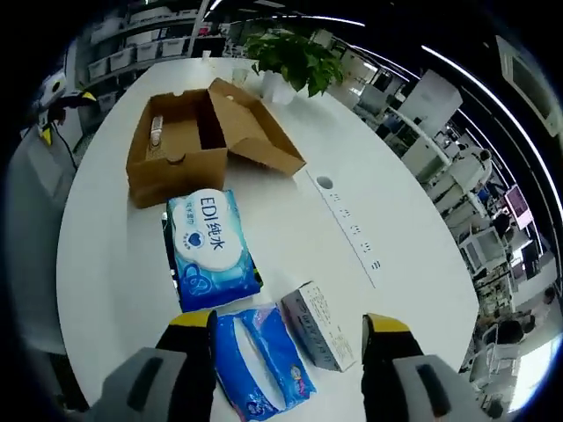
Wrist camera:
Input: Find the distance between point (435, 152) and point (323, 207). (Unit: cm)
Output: 285.5 cm
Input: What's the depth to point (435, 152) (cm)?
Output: 196.3 cm
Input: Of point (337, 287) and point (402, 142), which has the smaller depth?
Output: Point (337, 287)
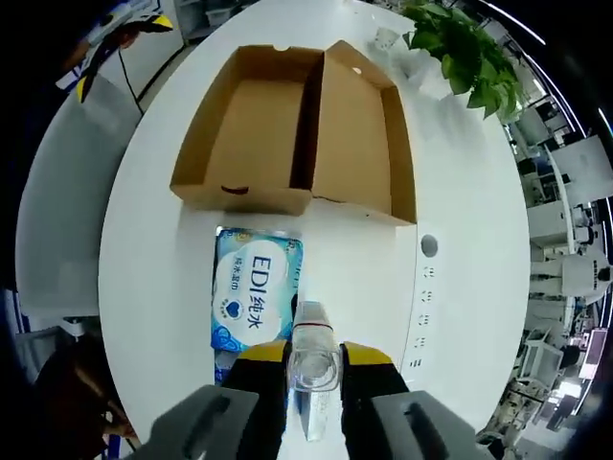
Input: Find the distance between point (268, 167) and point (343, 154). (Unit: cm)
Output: 11.3 cm
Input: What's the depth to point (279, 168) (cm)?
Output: 27.4 cm
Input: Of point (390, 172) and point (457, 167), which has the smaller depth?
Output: Point (390, 172)
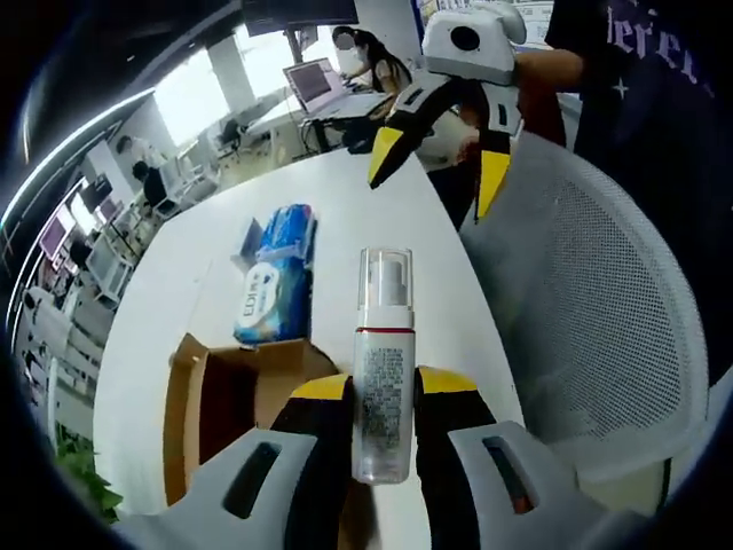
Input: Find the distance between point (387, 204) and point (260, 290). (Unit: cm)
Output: 31.1 cm
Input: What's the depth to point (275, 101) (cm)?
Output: 359.1 cm
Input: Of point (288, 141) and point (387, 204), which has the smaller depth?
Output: Point (387, 204)
